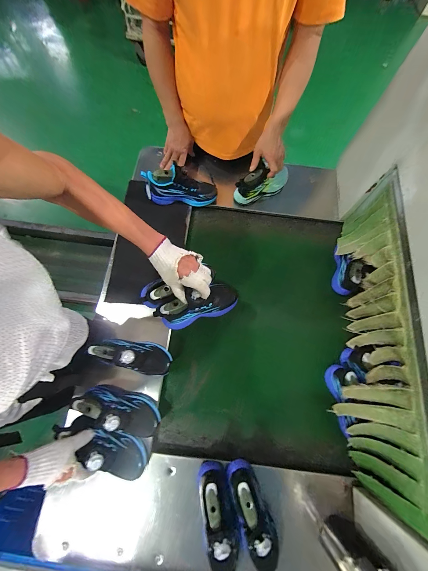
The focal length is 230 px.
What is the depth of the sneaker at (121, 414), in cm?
56.4
